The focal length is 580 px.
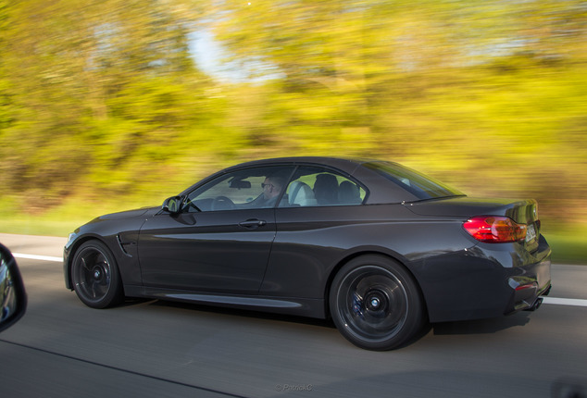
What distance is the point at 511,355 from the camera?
3.87m

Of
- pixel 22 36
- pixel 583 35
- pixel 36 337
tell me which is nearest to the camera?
pixel 36 337

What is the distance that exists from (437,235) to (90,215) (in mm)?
11429

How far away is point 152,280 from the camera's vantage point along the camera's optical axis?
517 cm

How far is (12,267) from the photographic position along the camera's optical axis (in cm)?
241

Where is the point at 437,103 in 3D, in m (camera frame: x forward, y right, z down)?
(10.57, 2.65, -1.76)

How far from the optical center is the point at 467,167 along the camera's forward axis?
9.63 m

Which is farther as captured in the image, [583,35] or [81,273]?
[583,35]

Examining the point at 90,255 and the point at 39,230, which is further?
the point at 39,230

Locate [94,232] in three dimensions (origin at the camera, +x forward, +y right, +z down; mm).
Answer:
(5543, -1914, 326)

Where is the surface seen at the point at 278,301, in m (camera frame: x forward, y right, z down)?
(4.50, -0.12, 0.80)

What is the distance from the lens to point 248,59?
13250 mm

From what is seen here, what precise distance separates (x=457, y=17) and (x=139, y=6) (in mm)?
8898

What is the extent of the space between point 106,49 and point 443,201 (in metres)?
14.2

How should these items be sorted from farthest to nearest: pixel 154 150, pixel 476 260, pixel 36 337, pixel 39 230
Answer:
1. pixel 154 150
2. pixel 39 230
3. pixel 36 337
4. pixel 476 260

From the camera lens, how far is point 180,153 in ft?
45.6

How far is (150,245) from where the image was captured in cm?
518

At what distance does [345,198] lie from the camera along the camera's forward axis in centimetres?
446

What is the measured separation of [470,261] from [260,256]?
1.62 metres

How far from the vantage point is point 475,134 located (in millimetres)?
9851

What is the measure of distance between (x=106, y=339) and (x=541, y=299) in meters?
3.29

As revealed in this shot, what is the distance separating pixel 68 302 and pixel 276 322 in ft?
7.54

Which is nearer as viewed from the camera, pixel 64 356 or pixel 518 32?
pixel 64 356
